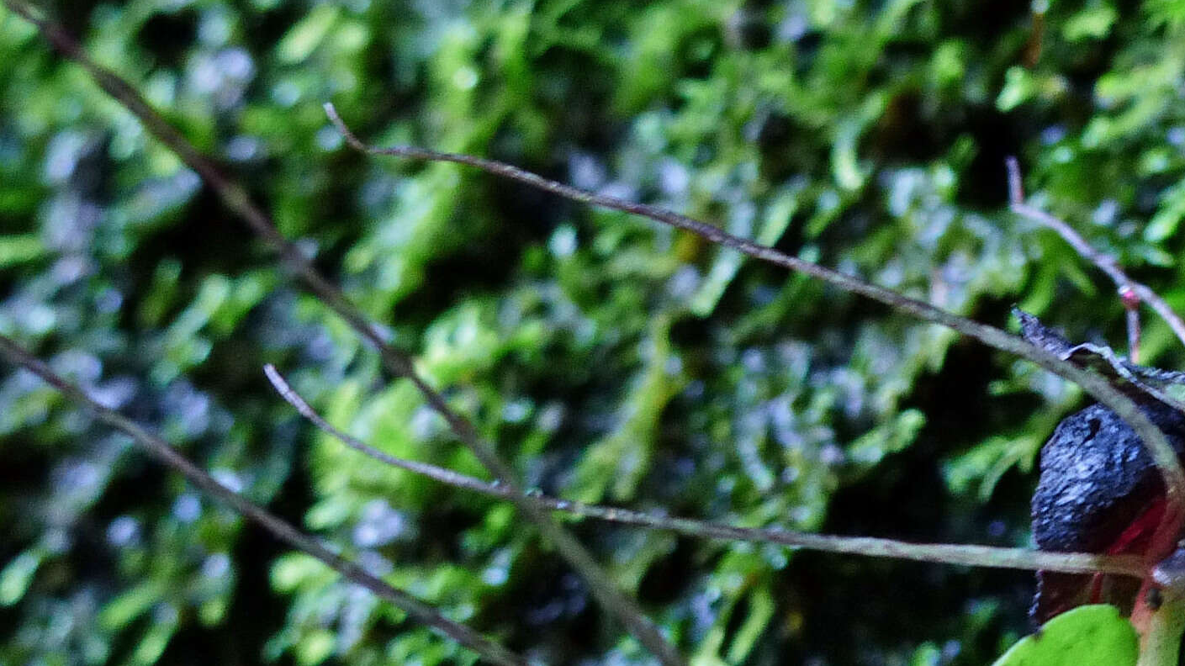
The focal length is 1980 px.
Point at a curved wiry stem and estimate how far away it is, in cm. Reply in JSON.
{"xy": [727, 530], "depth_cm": 9.7}
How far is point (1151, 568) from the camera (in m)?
0.103
